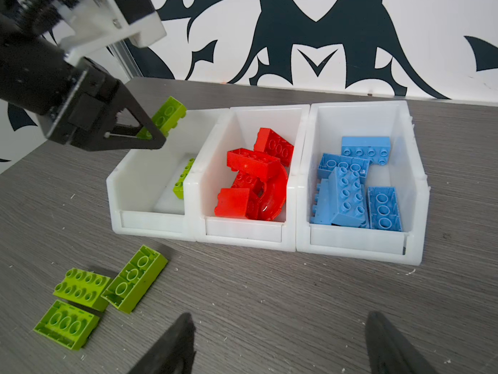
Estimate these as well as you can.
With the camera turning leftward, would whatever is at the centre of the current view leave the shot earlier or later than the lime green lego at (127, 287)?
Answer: earlier
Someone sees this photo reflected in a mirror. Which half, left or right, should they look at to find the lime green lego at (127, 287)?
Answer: right
